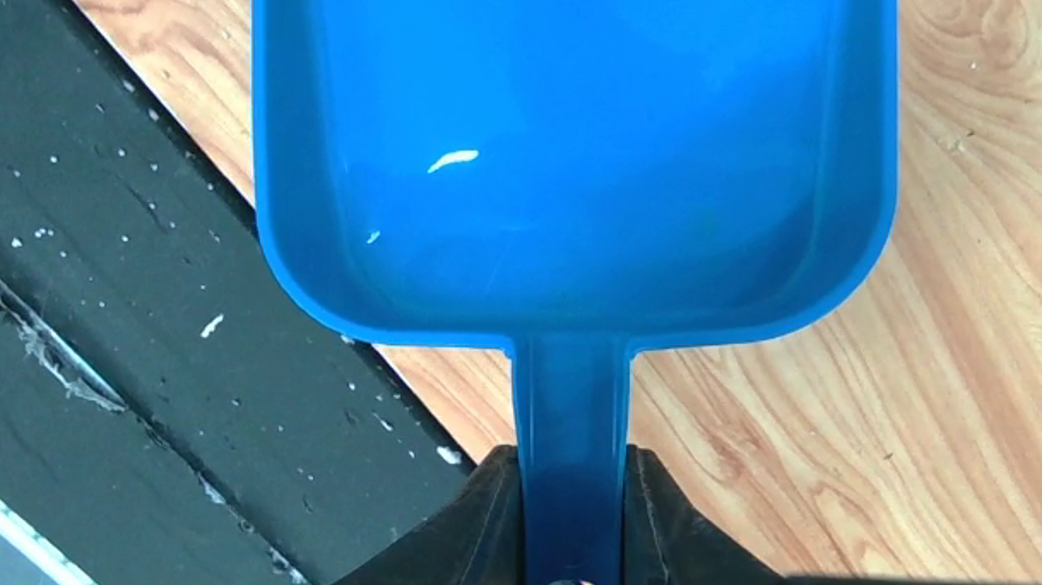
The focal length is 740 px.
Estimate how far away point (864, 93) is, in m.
0.14
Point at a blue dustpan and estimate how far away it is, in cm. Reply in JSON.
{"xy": [575, 154], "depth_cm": 14.8}
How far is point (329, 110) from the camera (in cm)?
15.1
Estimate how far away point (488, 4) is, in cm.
15.0
